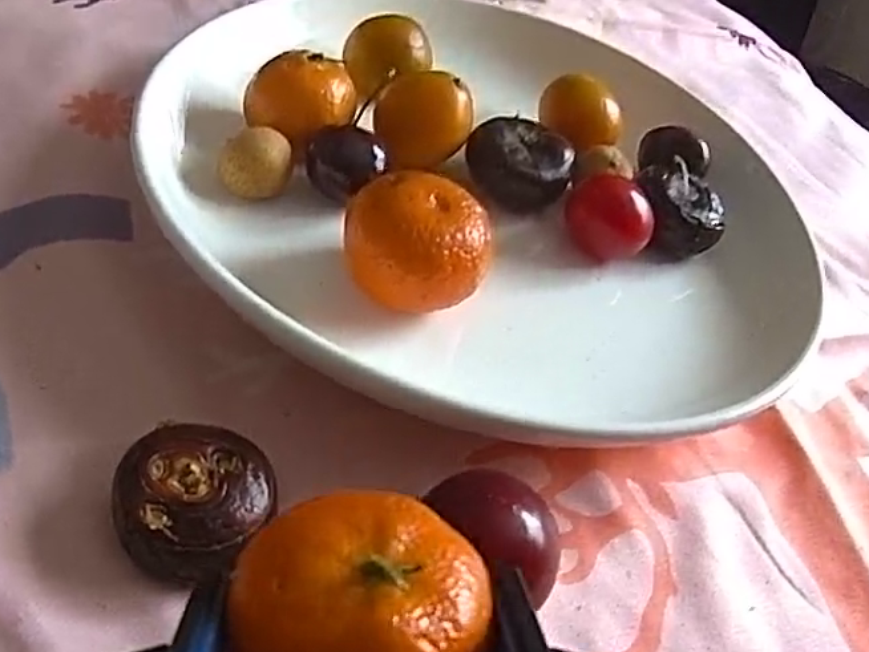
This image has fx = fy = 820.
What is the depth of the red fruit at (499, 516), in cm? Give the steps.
Physical span ≈ 3.3 cm
Endpoints: (459, 473), (556, 578)
Span in the image = √((556 − 459)² + (578 − 473)²) = 143 px
Depth = focal length × physical span ÷ span in the image = 820 × 3.3 ÷ 143 = 18.9 cm
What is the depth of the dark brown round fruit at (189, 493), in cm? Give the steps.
Physical span ≈ 3.9 cm
Endpoints: (134, 561), (238, 435)
Span in the image = √((238 − 134)² + (561 − 435)²) = 163 px
Depth = focal length × physical span ÷ span in the image = 820 × 3.9 ÷ 163 = 19.6 cm
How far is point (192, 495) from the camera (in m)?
0.18
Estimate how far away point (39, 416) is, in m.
0.21
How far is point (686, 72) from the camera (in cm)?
42.5
